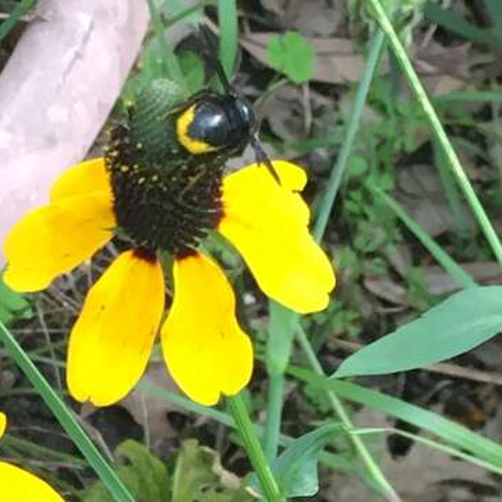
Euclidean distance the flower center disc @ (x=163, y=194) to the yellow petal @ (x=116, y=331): 2.1 centimeters.
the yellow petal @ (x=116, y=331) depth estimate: 31.6 centimeters.
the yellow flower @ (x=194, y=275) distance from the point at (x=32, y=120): 5.9 centimeters.
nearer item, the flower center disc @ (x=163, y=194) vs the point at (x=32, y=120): The flower center disc @ (x=163, y=194).
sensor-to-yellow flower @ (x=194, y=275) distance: 31.6 centimeters.
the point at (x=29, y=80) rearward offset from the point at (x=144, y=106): 6.4 centimeters.
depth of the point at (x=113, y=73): 37.5 centimeters.
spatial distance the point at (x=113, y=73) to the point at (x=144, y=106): 7.4 centimeters.
